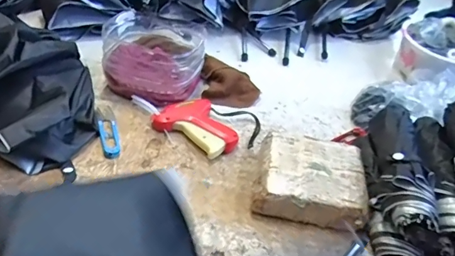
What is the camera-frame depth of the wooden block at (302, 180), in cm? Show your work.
Opposite edges: (255, 182), (368, 201)
Real size across the view ~ 15.4 cm
Size in pixels = sqrt((368 - 255)**2 + (201 - 182)**2) = 115 px
Focal length ~ 420 px
Distance = focal length * real size / size in pixels = 420 * 15.4 / 115 = 56.2 cm
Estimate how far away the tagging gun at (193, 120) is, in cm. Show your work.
Opposite edges: (164, 107), (237, 144)
Real size across the view ~ 12.5 cm
Size in pixels = sqrt((237 - 164)**2 + (144 - 107)**2) = 82 px
Distance = focal length * real size / size in pixels = 420 * 12.5 / 82 = 64.0 cm
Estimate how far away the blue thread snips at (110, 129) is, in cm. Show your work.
Opposite edges: (104, 107), (113, 158)
Real size across the view ~ 7.7 cm
Size in pixels = sqrt((113 - 104)**2 + (158 - 107)**2) = 52 px
Distance = focal length * real size / size in pixels = 420 * 7.7 / 52 = 62.2 cm
